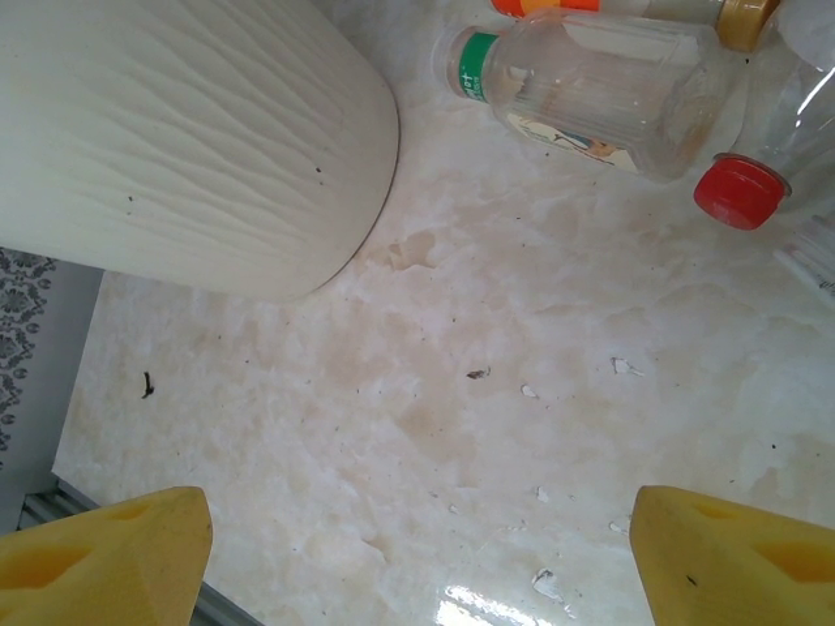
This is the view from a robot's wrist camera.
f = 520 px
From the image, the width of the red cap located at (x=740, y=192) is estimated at 29 millimetres.
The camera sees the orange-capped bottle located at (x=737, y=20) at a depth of 222 millimetres.
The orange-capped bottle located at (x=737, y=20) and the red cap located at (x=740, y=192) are 85 millimetres apart.
